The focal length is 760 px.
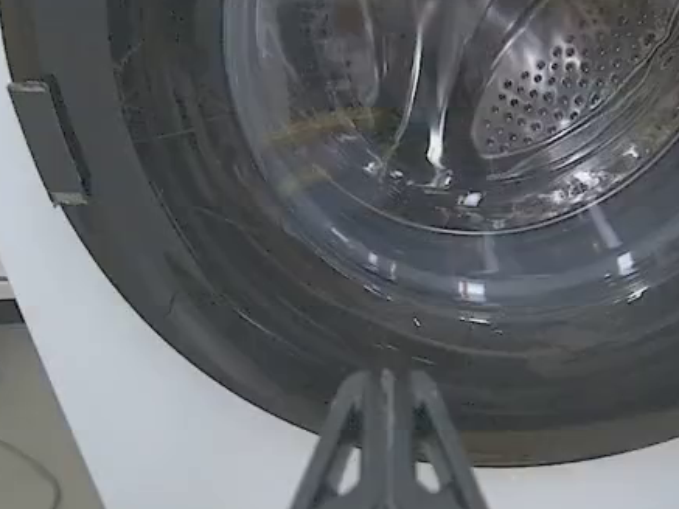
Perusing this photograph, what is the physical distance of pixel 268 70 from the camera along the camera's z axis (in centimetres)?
42.3

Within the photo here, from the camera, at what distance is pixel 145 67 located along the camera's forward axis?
38.6 cm

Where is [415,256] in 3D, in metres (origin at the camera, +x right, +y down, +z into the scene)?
(0.047, 0.003, 0.478)

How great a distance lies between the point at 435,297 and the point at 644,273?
0.416 ft

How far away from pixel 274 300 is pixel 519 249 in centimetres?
15.8

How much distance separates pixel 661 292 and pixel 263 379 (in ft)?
0.785

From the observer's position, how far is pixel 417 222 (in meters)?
0.475

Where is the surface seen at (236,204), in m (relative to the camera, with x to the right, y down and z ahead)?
(-0.056, -0.026, 0.427)

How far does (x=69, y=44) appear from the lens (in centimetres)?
37.0

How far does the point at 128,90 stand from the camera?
0.384 m

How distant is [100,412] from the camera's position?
0.517m

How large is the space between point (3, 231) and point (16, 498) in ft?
1.643

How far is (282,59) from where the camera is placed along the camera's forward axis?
424 mm

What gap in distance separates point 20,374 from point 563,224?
0.819 metres

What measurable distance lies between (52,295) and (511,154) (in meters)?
0.289

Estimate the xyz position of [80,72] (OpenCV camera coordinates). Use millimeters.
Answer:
(-121, -84, 376)

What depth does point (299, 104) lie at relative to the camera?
43.7 centimetres

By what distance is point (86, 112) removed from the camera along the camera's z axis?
384mm
